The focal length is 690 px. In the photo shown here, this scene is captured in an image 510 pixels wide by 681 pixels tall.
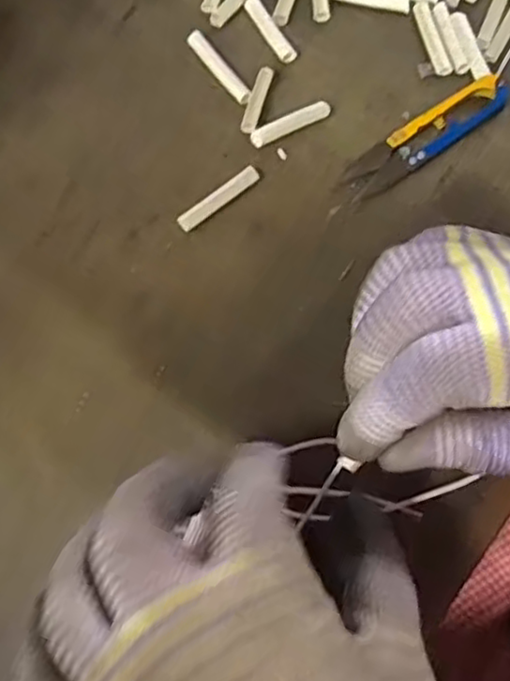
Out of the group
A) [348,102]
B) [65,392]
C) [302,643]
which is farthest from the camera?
[348,102]

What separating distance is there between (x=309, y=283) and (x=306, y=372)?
1.68 inches

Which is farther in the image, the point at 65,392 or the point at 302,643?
the point at 65,392

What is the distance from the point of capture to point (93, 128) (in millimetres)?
337

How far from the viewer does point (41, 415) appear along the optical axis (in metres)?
0.30

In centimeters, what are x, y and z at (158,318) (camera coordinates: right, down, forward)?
(-4.2, -0.9, 30.5)

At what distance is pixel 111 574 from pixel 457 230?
16.3 cm

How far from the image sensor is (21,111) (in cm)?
33.9

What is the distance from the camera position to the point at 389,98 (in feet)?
1.14

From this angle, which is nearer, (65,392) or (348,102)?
(65,392)

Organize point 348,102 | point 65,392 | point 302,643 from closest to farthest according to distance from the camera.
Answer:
point 302,643 < point 65,392 < point 348,102

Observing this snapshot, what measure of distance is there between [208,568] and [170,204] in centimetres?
18.8

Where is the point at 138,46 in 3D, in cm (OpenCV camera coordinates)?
(-5.9, -15.1, 35.8)

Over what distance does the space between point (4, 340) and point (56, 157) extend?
0.09m

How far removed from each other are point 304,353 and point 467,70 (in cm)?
17.3

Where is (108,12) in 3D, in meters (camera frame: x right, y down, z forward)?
(-0.076, -0.171, 0.363)

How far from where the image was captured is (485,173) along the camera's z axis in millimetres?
327

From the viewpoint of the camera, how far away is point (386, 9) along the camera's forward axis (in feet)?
1.18

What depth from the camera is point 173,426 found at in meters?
0.29

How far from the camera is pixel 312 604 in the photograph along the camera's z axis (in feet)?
0.60

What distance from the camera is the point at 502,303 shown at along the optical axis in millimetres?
203

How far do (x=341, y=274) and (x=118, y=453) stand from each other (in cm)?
12.5
